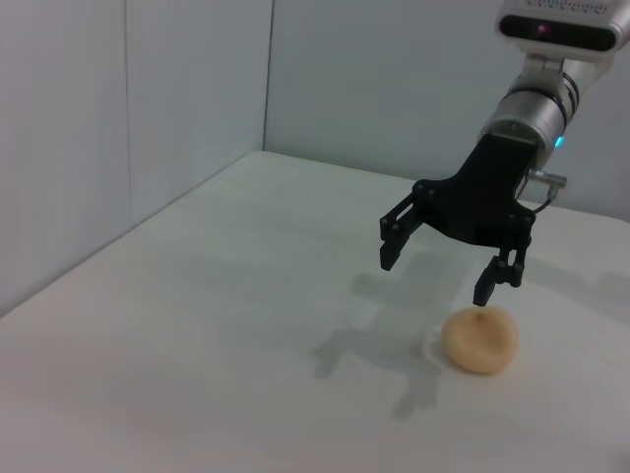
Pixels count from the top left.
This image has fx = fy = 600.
Q1. Give the 3D distance separating pixel column 441, row 47 and pixel column 474, row 440. In cm, please.
A1. The distance of pixel column 441, row 47 from pixel column 474, row 440 is about 57.8 centimeters.

Q2. If you measured from the camera, would pixel column 441, row 47 or pixel column 242, row 384 be closer?
A2. Comparing how far pixel column 441, row 47 and pixel column 242, row 384 are from the camera, the nearer is pixel column 242, row 384.

Q3. Range to pixel column 474, row 440 in cm?
A3. Pixel column 474, row 440 is at a depth of 43.2 centimeters.

Q4. How much more depth does pixel column 345, row 295 have than pixel column 519, row 439 in cm?
A4. Measured from the camera, pixel column 345, row 295 sits behind pixel column 519, row 439 by 15.4 centimeters.

Q5. Pixel column 304, row 77 is less than 200 centimeters from camera, true?
A5. Yes.

Q6. distance from camera to pixel column 101, row 285 in cm?
A6. The range from the camera to pixel column 101, row 285 is 56.0 centimeters.

Q7. Measure the straight-line distance from pixel column 304, row 77 to pixel column 101, row 285. In cm, please.
A7. A straight line from pixel column 304, row 77 to pixel column 101, row 285 would be 48.4 centimeters long.

